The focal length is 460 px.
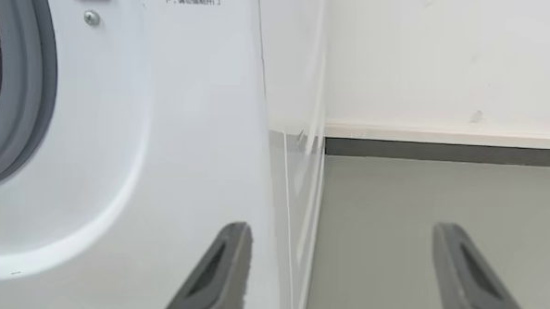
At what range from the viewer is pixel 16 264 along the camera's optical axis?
0.417m

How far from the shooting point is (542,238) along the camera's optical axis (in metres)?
0.732

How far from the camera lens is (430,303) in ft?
2.093

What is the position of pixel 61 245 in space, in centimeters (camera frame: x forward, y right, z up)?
(39.8, -17.7, -7.7)

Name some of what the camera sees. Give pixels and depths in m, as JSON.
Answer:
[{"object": "white wall", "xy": [531, 2], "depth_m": 0.767}]

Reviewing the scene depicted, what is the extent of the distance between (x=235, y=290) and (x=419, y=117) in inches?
34.89

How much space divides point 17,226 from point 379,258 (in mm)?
516

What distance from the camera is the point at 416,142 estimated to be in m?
0.948

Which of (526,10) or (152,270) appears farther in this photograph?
(526,10)

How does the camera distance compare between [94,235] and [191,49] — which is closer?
[191,49]

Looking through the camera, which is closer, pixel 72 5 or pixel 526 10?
pixel 72 5

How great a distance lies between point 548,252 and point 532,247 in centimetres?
2.6

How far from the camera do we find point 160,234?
354 millimetres

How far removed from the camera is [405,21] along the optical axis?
0.833m

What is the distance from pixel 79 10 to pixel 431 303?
575mm

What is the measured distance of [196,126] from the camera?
0.295 metres

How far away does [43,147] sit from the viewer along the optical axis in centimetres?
35.5

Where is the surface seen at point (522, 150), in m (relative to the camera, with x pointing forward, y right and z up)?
(0.900, 0.514, 0.013)
